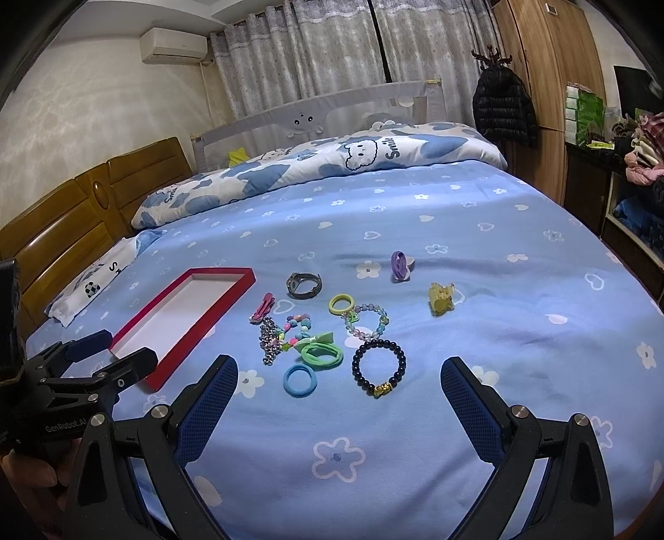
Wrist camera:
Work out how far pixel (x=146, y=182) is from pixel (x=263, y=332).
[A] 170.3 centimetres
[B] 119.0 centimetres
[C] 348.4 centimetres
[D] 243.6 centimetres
A
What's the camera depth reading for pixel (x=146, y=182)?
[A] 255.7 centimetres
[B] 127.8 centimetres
B
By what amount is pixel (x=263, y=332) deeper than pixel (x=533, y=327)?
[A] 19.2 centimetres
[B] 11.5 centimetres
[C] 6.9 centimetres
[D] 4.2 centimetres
B
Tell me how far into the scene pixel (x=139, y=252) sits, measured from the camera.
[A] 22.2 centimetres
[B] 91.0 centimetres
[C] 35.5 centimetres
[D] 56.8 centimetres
B
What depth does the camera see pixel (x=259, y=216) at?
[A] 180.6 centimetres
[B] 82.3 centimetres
B
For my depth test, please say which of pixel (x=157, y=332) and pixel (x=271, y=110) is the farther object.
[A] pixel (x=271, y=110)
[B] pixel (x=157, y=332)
A
